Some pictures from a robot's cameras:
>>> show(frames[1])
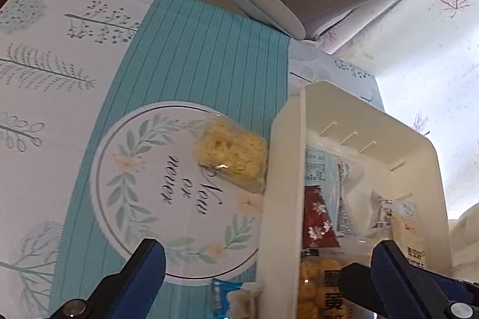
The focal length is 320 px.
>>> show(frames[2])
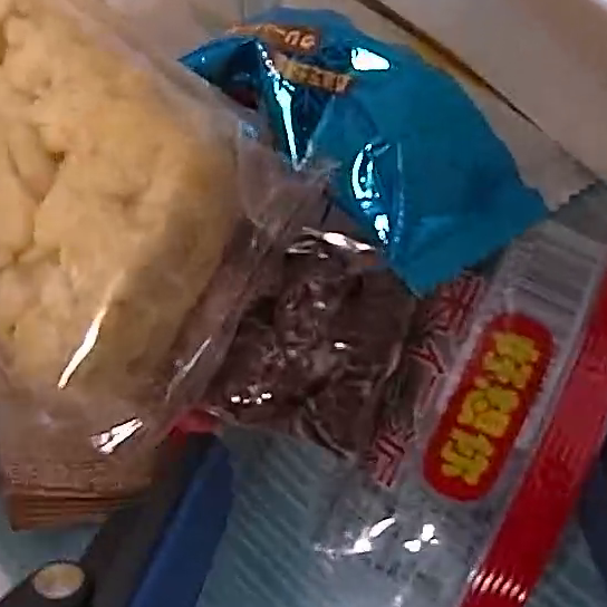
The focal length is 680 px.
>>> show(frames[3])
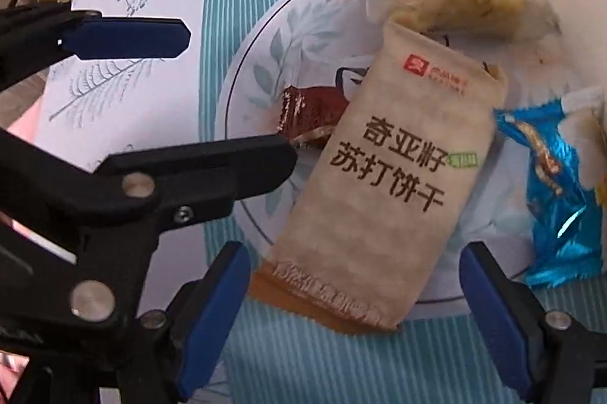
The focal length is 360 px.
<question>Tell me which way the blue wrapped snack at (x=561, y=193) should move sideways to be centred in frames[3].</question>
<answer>left</answer>
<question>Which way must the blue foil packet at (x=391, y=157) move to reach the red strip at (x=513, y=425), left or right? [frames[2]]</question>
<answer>right</answer>
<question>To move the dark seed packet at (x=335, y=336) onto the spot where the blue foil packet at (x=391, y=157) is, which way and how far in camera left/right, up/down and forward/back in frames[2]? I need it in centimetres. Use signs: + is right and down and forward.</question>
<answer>(1.0, -3.0, -1.2)</answer>
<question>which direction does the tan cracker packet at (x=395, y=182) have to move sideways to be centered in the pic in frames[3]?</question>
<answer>left</answer>
